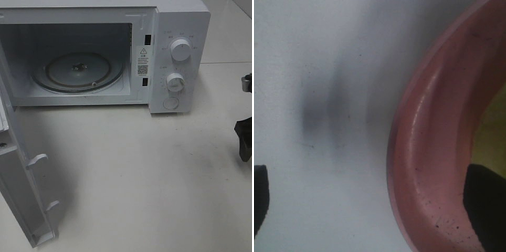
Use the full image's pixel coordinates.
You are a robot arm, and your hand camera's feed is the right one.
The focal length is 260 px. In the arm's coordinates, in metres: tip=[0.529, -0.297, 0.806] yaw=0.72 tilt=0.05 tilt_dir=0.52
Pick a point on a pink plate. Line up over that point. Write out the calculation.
Pink plate: at (430, 157)
Going straight down, the gripper lands at: (362, 136)
Offset right in the image ≈ 0.042 m
Offset up in the image ≈ -0.010 m
Image right, in the arm's axes = (cos(yaw), sin(yaw)) = (cos(0.72), sin(0.72)) = (0.752, 0.659)
Image up, in the arm's axes = (-sin(yaw), cos(yaw)) = (-0.659, 0.752)
Move = offset right * image right + offset up * image up = 0.042 * (0.752, 0.659) + (-0.010) * (-0.659, 0.752) = (0.038, 0.020) m
Target = tip + move = (0.529, -0.297) + (0.038, 0.020) = (0.567, -0.277) m
Length of the move = sqrt(0.038^2 + 0.020^2) = 0.043 m
Lined up before moving (within 0.02 m)? 0.043 >= 0.02, so no
